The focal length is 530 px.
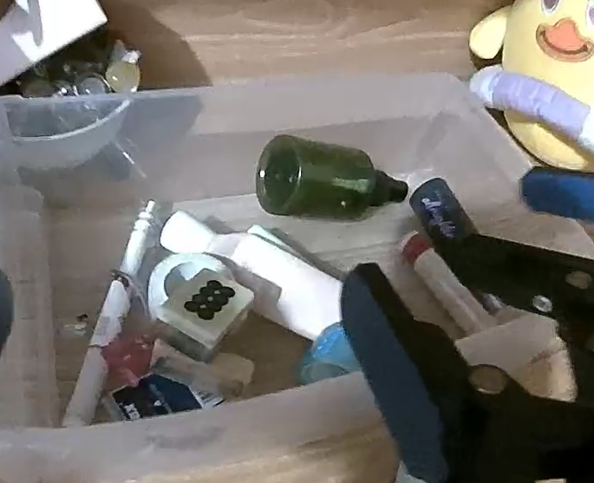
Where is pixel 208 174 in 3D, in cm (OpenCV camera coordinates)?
(-4.8, -3.7, 28.8)

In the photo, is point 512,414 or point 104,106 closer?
point 512,414

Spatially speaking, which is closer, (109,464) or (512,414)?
(512,414)

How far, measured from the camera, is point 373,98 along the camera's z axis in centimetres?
28.8

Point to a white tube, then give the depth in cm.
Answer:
(264,258), 25.2 cm

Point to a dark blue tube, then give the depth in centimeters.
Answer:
(439,210), 29.6 centimeters

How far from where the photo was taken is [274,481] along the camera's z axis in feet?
0.69

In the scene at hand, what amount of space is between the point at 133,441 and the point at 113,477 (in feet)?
0.21

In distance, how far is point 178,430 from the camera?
14.4cm

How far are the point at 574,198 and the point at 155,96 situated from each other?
18.9 centimetres

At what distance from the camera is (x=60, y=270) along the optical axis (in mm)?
249

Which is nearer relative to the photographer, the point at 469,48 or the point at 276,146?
the point at 276,146

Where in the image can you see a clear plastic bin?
(229,102)

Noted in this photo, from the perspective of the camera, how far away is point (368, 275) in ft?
0.38

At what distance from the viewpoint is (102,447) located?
0.14 m

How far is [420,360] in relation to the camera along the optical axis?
90 millimetres

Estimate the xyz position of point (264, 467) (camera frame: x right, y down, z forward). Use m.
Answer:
(-0.009, 0.097, 0.213)

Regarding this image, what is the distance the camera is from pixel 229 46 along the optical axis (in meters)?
0.35

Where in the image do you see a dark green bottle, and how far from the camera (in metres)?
(317, 175), 0.266 metres

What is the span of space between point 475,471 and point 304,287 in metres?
0.18

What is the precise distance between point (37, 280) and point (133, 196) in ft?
0.25
